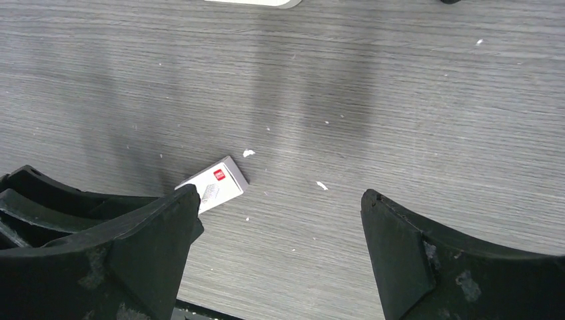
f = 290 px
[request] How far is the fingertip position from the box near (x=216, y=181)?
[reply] 9.6 cm
